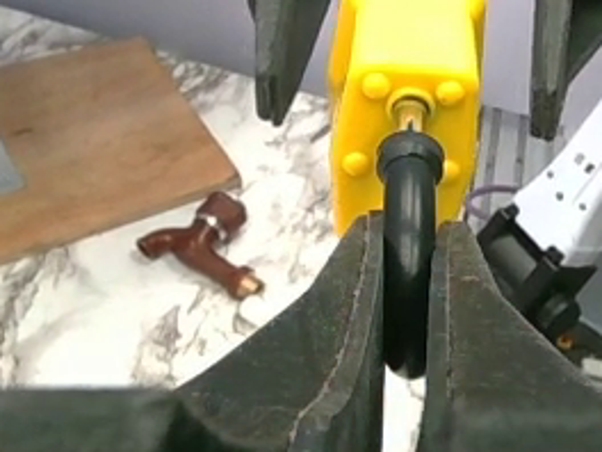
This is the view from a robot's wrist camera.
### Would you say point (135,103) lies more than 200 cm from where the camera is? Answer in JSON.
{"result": false}

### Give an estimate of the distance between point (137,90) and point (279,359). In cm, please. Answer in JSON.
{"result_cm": 82.4}

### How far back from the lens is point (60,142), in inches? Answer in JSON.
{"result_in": 32.7}

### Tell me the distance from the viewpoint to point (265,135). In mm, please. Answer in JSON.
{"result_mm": 886}

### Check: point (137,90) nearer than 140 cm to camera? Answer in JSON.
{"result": true}

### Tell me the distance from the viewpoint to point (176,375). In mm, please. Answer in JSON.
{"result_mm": 701}

